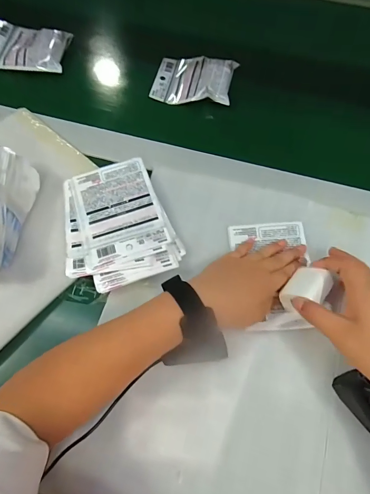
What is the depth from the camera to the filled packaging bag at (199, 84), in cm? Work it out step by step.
Opposite edges: (153, 81), (231, 83)
Physical size parallel to the image plane ≈ 12.7 cm
Apparent size = √((231 − 153)² + (83 − 81)²) = 78 px
Focal length ≈ 310 px
Distance from the camera = focal length × physical size ÷ apparent size = 310 × 12.7 ÷ 78 = 50.5 cm
